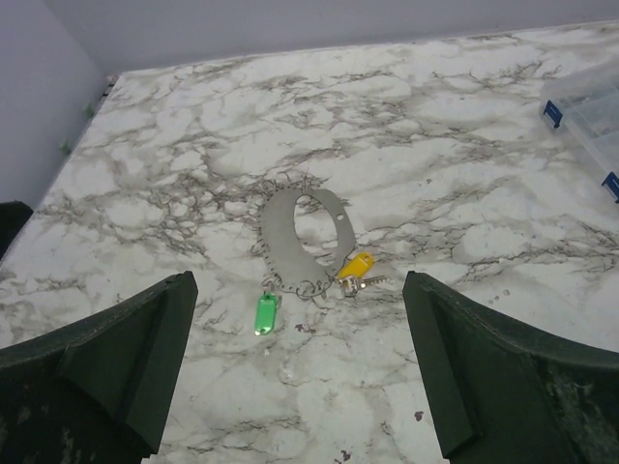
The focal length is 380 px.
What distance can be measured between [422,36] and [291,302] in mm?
495

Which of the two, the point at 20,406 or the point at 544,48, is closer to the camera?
the point at 20,406

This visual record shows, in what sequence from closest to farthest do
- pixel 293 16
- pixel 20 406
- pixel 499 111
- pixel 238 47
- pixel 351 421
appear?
1. pixel 20 406
2. pixel 351 421
3. pixel 499 111
4. pixel 293 16
5. pixel 238 47

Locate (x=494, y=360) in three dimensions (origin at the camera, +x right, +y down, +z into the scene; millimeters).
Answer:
(37, 26, 77)

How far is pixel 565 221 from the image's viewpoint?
41.5cm

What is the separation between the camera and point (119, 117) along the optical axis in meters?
0.73

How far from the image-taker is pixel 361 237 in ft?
1.53

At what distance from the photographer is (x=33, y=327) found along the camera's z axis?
20.74 inches

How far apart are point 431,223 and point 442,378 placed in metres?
0.36

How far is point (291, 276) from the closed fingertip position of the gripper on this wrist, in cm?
31.8

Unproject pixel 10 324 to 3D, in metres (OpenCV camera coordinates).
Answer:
(-0.435, 0.129, 0.539)

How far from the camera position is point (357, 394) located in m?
0.38

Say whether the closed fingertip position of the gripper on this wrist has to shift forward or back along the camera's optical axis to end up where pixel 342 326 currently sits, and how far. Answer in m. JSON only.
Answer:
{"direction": "forward", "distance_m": 0.271}

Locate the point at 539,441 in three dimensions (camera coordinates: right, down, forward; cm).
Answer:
(3.9, 3.6, 6.5)

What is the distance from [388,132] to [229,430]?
1.402ft

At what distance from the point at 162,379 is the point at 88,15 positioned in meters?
0.85

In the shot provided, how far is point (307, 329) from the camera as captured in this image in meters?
0.43

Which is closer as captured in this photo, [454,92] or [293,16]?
[454,92]

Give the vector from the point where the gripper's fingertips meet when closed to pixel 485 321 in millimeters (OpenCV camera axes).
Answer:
(48, 1, -58)

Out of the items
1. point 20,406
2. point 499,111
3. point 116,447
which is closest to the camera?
point 20,406

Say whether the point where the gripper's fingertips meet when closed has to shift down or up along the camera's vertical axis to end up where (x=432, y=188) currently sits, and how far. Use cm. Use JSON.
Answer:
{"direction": "up", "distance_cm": 7.7}

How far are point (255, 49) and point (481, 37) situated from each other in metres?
0.40

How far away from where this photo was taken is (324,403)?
1.262 feet

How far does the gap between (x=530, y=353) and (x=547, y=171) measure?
462 millimetres

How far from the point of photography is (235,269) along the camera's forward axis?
491mm

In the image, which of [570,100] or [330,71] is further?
[330,71]

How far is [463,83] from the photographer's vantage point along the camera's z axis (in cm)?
55.2
